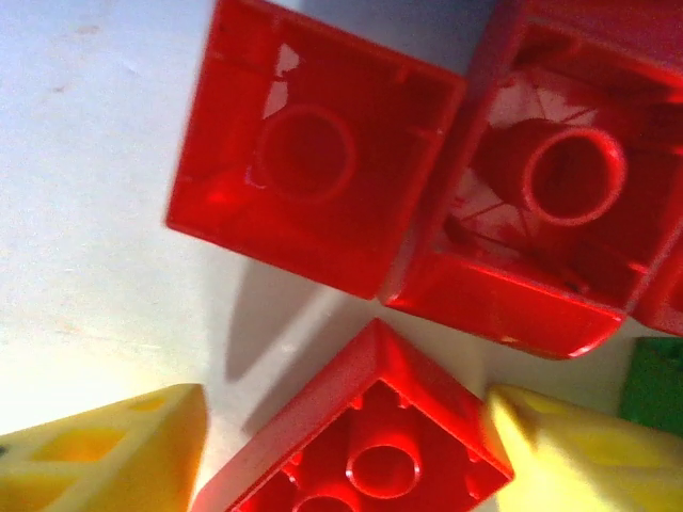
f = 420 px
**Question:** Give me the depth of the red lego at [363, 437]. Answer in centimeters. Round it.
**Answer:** Maybe 8 cm.

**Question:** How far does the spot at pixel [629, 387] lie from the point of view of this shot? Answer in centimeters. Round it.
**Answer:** About 9 cm.

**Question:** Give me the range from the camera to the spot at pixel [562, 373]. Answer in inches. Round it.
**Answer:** Roughly 3 in from the viewpoint.

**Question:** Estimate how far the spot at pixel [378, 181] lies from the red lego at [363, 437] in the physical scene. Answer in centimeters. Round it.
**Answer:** Just about 5 cm.

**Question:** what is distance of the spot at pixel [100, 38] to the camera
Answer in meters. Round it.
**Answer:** Approximately 0.07 m.

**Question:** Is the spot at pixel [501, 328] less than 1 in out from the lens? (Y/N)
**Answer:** N

